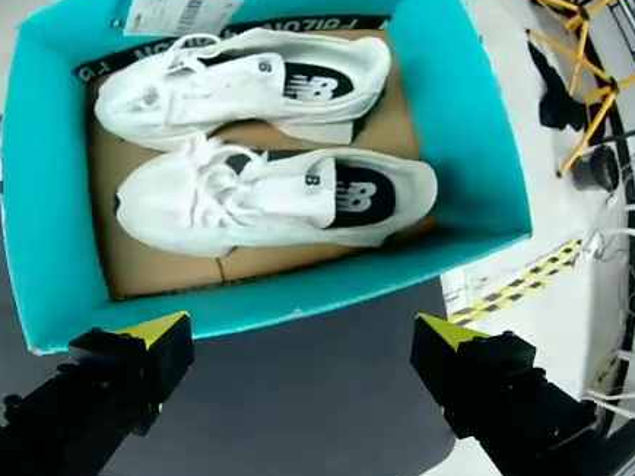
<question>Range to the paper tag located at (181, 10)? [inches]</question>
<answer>Close to 9 inches.</answer>
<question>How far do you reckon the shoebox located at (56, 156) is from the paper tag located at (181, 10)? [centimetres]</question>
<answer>roughly 19 centimetres</answer>
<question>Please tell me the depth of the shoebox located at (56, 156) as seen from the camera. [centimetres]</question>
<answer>It's 21 centimetres away.</answer>
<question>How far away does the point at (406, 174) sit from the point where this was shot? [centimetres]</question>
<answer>Roughly 25 centimetres.</answer>
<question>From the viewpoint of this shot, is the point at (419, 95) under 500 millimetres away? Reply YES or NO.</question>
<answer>YES</answer>
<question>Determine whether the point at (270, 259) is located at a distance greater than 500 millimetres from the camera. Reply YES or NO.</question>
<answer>NO</answer>
